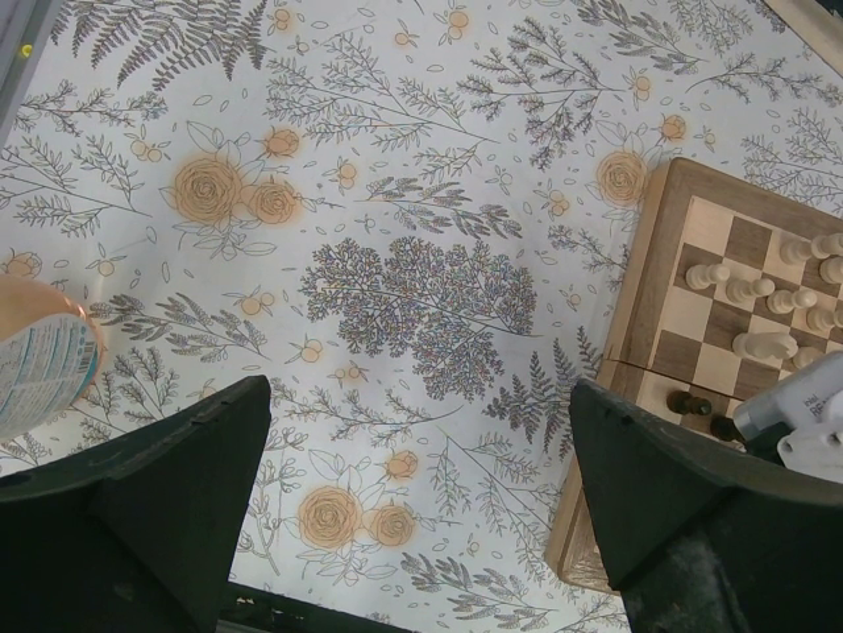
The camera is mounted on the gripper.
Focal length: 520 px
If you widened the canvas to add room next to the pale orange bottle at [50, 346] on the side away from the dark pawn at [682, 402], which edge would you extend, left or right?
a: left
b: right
a
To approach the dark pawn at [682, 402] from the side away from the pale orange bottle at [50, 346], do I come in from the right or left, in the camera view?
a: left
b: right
b
